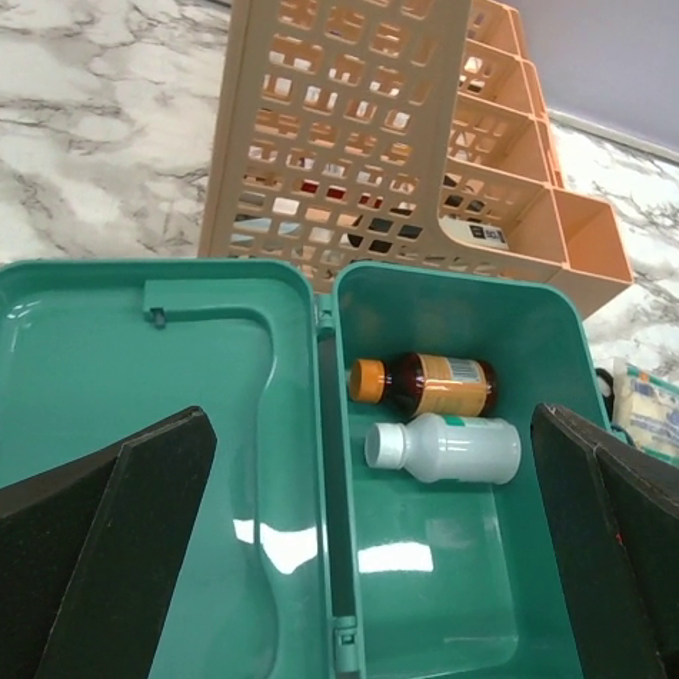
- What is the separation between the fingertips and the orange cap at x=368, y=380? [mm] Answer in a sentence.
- The Euclidean distance from the gripper fingertips to the orange cap at x=368, y=380 is 218 millimetres.
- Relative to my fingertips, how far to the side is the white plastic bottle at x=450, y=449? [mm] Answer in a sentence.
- Relative to the jaws, the side-to-side position of the white plastic bottle at x=450, y=449 is 41 millimetres to the right.
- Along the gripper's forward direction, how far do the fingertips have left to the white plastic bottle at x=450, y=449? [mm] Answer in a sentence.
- Counting only the direction the gripper points, the white plastic bottle at x=450, y=449 is ahead of the jaw tips by 96 millimetres.
